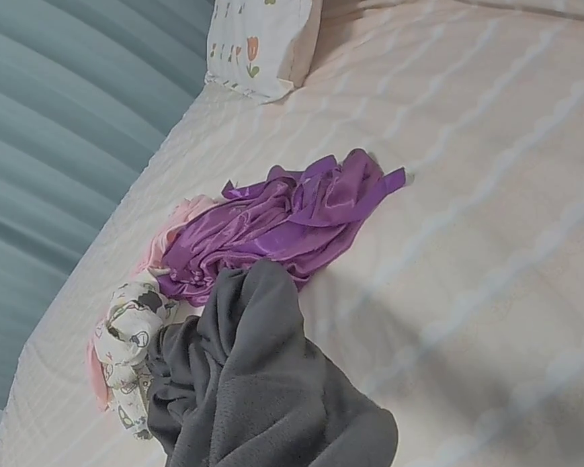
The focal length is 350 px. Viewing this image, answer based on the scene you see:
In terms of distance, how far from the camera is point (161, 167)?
1.067 m

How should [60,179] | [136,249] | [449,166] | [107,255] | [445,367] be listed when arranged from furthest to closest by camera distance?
[60,179], [107,255], [136,249], [449,166], [445,367]

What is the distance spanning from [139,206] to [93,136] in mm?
683

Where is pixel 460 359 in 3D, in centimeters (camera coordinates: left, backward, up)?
(-12.2, -23.3, -7.9)

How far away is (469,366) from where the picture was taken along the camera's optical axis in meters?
0.227

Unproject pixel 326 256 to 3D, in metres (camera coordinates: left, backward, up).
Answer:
(-0.035, -0.366, -0.022)

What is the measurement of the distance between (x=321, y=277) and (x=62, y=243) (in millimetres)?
1711

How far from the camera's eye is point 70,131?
1.362m

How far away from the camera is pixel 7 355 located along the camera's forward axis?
5.749ft

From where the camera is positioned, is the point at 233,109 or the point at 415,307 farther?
the point at 233,109

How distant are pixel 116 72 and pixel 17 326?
1.655m

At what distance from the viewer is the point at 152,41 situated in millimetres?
1352

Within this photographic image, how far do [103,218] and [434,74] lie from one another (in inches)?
63.52

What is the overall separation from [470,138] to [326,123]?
22.2 cm

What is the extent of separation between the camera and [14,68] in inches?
44.92

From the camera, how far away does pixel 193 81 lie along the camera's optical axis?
4.911 feet

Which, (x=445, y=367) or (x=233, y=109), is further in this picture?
(x=233, y=109)

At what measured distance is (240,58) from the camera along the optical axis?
2.458 feet

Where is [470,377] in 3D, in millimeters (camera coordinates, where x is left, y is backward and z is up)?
(-126, -222, -87)

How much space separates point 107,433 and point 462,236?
21.96 inches

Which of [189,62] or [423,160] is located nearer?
[423,160]

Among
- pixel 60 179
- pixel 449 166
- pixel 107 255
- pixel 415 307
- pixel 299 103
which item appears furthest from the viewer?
pixel 60 179

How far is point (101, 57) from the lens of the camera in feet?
4.232
